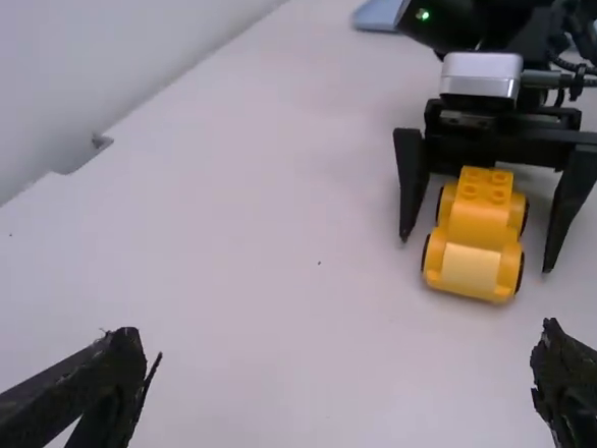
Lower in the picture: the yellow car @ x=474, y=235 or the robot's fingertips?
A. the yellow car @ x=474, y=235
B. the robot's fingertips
B
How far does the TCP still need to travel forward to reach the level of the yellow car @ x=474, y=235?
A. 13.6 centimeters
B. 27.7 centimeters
A
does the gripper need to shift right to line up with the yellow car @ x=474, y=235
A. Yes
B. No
A
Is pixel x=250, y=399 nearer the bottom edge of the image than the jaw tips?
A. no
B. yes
B
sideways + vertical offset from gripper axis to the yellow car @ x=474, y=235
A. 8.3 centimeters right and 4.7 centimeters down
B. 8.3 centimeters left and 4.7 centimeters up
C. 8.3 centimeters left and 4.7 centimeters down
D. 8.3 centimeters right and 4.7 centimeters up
A
